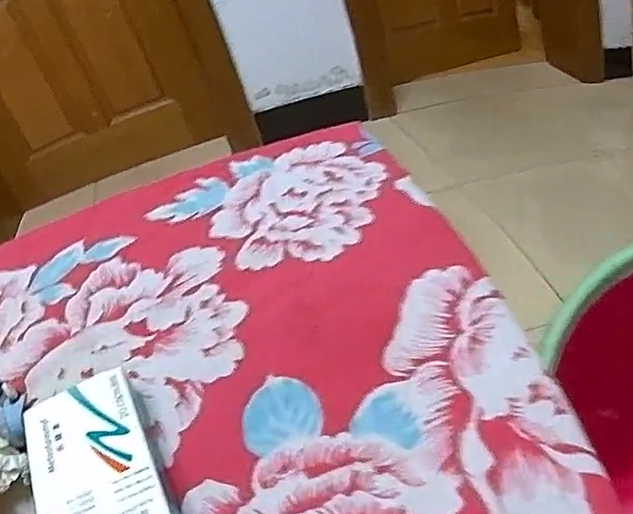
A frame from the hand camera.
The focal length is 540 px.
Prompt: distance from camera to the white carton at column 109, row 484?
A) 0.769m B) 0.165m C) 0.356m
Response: B)

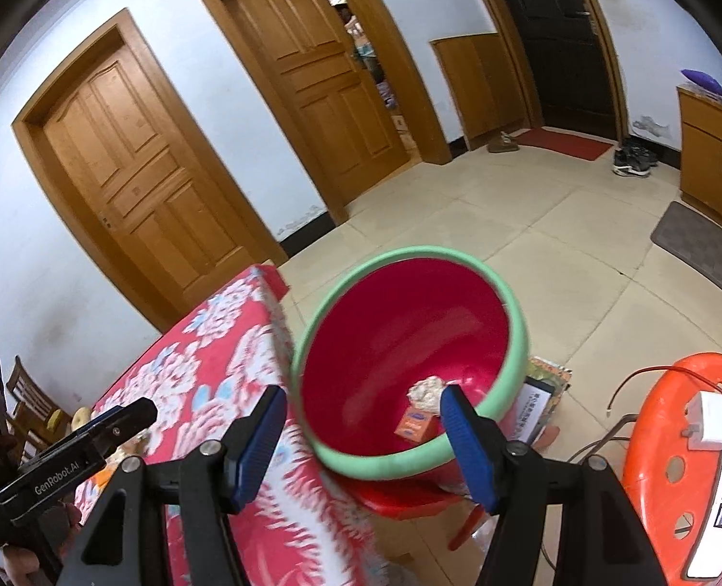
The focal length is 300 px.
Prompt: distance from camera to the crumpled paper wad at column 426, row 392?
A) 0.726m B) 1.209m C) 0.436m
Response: C)

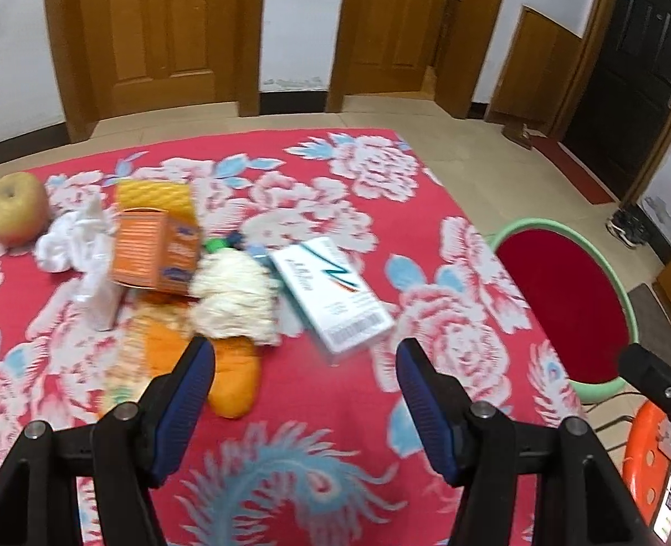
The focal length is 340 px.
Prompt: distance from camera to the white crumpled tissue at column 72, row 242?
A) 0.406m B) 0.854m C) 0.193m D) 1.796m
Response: C)

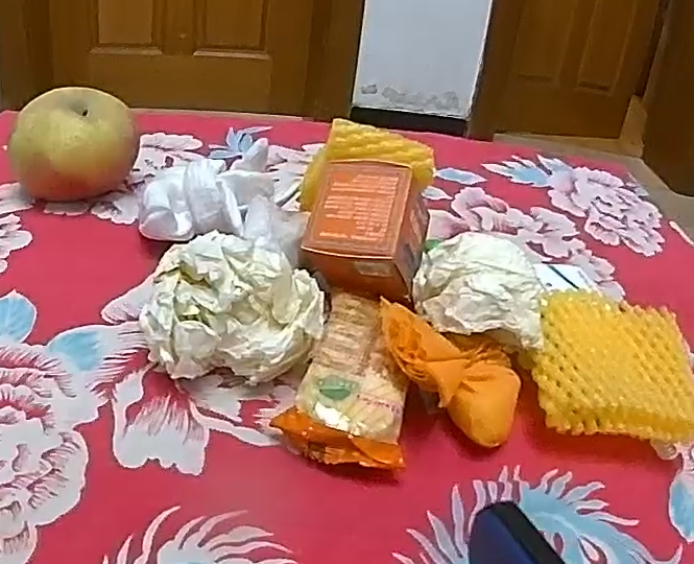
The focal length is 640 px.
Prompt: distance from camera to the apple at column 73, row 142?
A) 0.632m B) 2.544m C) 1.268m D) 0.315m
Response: D)

